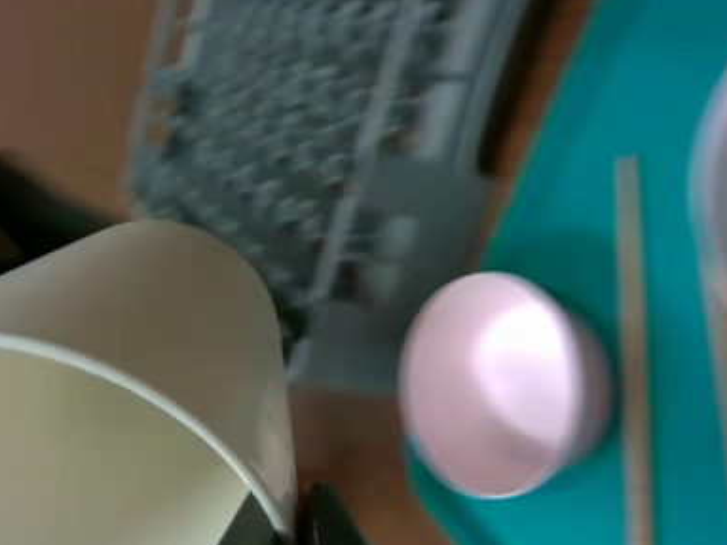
> What's the camera's distance to the spot at 549,61?
39.3 cm.
> Is the spot at 179,525 located more distant from the camera compared to the spot at 103,59?
Nope.
> Which is at less depth: the spot at 577,365 or the spot at 314,23?
The spot at 577,365.
> How far from the spot at 577,365 is the spot at 494,139?
17.2 cm.
> Tell me the distance between the spot at 314,23 and the spot at 549,61.
26.1 cm.
> Which of these is closer to the viewer: the spot at 494,139 or the spot at 4,534?
The spot at 4,534.
